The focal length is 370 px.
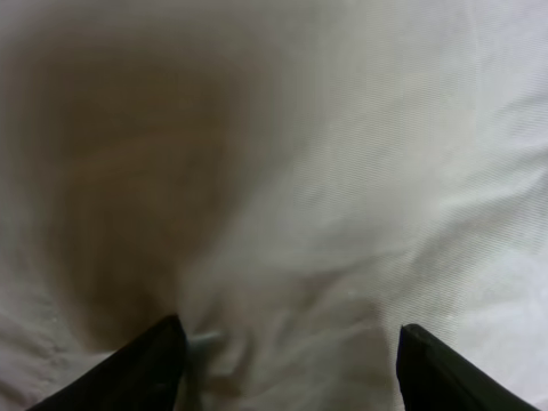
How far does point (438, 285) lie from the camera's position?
0.137 meters

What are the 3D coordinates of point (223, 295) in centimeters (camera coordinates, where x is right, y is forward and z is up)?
(-1.7, 12.9, -3.1)

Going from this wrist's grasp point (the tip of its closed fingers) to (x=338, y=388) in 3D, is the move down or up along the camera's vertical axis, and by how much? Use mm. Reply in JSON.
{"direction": "down", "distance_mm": 35}

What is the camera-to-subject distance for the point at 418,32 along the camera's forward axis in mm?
115

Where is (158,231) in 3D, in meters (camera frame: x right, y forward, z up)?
(-0.038, 0.125, -0.009)

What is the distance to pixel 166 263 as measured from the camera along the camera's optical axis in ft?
0.416

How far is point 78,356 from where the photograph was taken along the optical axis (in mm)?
135

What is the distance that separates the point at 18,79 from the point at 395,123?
0.117m

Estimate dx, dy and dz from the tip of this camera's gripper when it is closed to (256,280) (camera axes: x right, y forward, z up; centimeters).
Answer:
(-1.0, 3.3, 0.8)

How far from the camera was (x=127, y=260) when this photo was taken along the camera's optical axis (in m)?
0.127

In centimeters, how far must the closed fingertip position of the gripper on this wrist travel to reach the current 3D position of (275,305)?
3.5

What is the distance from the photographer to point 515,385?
0.466ft

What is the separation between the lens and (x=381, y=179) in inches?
4.97

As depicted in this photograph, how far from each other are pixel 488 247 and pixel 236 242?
0.093 meters

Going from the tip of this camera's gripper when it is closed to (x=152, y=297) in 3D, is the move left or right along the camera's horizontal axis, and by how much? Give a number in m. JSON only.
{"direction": "left", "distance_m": 0.046}

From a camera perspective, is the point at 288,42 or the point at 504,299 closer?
the point at 288,42

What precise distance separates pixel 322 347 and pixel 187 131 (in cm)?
8.9

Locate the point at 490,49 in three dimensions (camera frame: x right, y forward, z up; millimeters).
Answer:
(71, 116, 51)

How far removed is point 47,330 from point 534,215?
182 mm

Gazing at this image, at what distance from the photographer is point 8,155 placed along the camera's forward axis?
0.393ft

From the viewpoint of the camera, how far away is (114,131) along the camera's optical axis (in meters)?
0.119

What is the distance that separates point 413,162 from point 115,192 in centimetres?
10.0

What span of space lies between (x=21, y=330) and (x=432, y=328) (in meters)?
0.151
